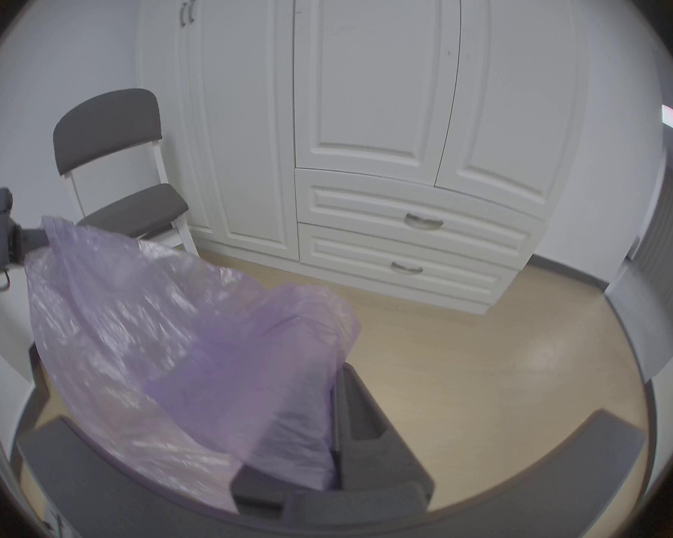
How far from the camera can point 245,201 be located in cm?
65.6

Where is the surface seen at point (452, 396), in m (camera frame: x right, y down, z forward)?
(0.348, 0.379, 0.475)

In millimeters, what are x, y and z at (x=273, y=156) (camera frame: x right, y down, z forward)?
(-190, -343, 524)

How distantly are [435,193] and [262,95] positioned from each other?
1.817 ft

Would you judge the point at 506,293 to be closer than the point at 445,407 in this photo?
No

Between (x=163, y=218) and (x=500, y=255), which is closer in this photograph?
(x=163, y=218)

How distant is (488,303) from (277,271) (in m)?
0.889

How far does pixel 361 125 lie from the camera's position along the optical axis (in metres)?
0.423

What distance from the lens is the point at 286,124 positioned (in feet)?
1.494

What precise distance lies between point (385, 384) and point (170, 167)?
3.838 feet

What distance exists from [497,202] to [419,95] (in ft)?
1.137

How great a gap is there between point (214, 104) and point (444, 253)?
88.5 cm

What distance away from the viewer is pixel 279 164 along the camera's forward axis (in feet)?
1.764

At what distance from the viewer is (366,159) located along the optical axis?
0.474 meters

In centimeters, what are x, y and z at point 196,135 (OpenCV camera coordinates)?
(-50.2, -48.0, 51.5)

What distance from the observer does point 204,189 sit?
26.16 inches

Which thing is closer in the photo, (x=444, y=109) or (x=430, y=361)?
(x=444, y=109)

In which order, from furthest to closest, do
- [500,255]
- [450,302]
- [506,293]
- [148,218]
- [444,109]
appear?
1. [506,293]
2. [450,302]
3. [500,255]
4. [444,109]
5. [148,218]

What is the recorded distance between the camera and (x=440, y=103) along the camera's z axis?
13.42 inches

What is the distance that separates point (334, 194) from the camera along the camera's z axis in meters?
0.558

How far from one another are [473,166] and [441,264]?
0.321m

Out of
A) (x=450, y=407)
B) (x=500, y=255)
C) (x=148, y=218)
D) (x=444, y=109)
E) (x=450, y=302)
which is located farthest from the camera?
(x=450, y=302)

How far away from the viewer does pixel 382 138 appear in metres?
0.432
